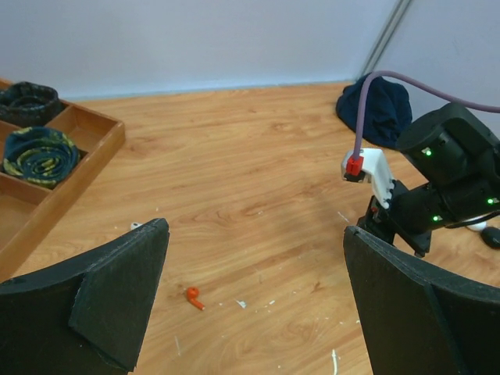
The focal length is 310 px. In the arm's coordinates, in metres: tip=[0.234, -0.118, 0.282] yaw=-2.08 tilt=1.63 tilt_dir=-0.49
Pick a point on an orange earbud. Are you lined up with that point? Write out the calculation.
Orange earbud: at (191, 293)
Where the gripper would land if lowered straight down: (200, 368)
Error right in the picture ≈ -0.025 m
Error up in the picture ≈ 0.081 m
Picture right, in the arm's axes = (cos(yaw), sin(yaw)) = (cos(-2.08), sin(-2.08)) = (-0.487, -0.873)
Picture up, in the arm's axes = (-sin(yaw), cos(yaw)) = (0.873, -0.487)
Move = error right × picture right + error up × picture up = -0.025 × (-0.487, -0.873) + 0.081 × (0.873, -0.487) = (0.083, -0.018) m
New position = tip + move = (0.234, -0.118) + (0.083, -0.018) = (0.317, -0.136) m
Distance to move = √(0.083² + (-0.018)²) = 0.085 m
Lined up (within 0.02 m)? 0.085 ≥ 0.02, so no
